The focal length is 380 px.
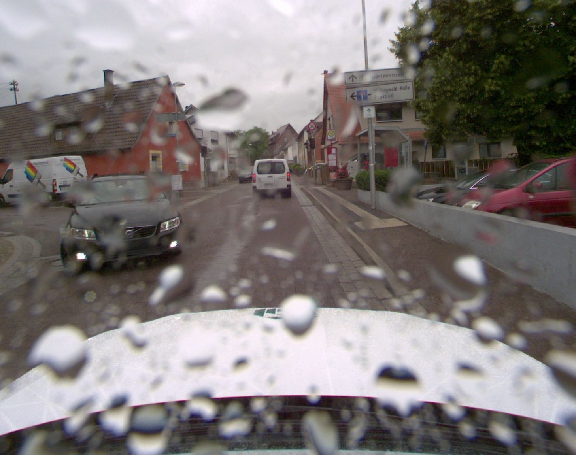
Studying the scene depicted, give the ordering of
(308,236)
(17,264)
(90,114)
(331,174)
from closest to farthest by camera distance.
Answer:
(17,264) → (308,236) → (331,174) → (90,114)

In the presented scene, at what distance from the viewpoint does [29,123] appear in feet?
92.3

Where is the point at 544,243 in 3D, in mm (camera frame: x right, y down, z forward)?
(2462, 135, 3820)

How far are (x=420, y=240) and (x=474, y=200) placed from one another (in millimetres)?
2492

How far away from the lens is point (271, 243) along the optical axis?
24.0 feet

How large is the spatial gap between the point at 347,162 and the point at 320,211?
31.3 ft

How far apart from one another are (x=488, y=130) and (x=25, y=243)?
14.2 meters

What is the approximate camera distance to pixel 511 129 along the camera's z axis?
41.8 feet

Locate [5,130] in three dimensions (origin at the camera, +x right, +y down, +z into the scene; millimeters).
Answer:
(-22368, -7509, 29006)

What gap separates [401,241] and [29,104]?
3469cm

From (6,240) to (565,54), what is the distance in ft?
56.3

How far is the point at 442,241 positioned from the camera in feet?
19.8

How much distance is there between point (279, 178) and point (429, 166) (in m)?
9.00

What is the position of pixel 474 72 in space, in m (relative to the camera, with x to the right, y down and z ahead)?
(6.51, -5.31, 12.85)

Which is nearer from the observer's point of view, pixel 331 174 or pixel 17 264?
pixel 17 264

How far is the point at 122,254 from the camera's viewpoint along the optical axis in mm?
5817

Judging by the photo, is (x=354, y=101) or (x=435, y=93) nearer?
(x=354, y=101)

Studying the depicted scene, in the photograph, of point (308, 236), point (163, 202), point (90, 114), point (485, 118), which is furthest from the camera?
point (90, 114)

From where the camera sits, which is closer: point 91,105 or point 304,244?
point 304,244

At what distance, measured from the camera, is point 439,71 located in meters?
12.7

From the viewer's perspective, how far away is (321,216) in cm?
1094

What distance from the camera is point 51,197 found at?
61.8 ft

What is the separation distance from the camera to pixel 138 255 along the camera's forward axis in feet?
19.3
